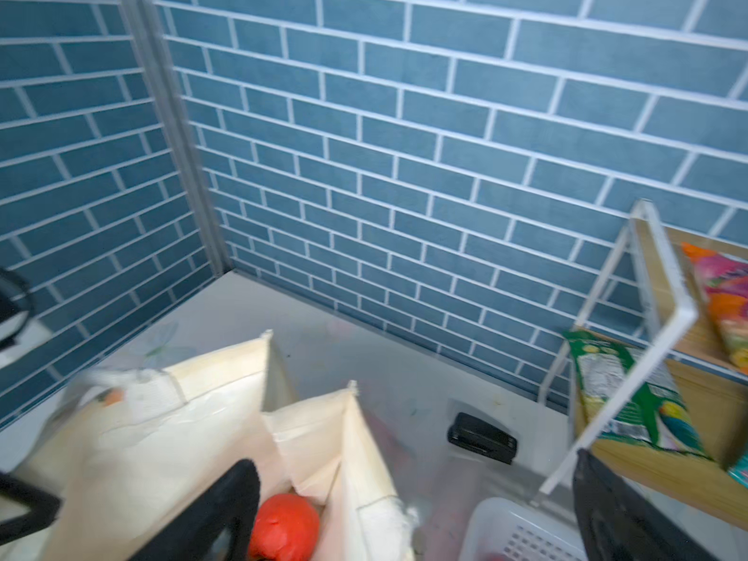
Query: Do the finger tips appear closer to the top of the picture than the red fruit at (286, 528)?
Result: Yes.
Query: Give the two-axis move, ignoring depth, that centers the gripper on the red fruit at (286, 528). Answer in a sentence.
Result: Move 13.2 cm left and 28.9 cm down to align with the red fruit at (286, 528).
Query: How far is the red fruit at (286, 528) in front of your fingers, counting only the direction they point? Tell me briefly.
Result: About 14.3 cm along the axis.
